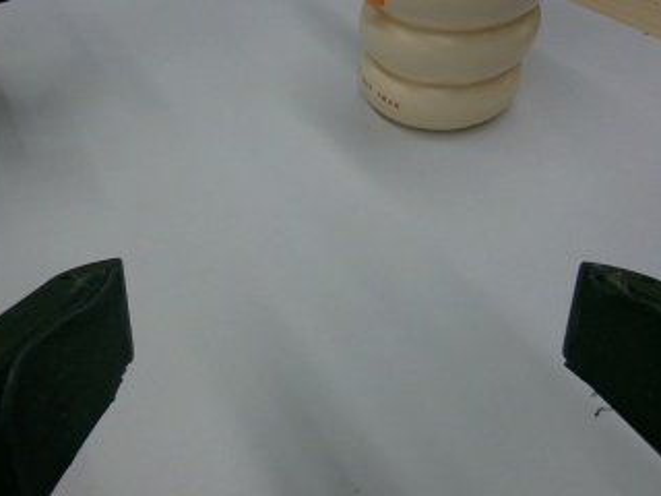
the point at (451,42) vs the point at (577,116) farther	the point at (577,116)
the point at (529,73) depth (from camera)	31.7 centimetres
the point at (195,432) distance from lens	18.1 centimetres
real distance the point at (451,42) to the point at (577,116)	11.0 centimetres
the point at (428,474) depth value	17.1 centimetres
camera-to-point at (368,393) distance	18.9 centimetres
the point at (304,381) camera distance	19.3 centimetres
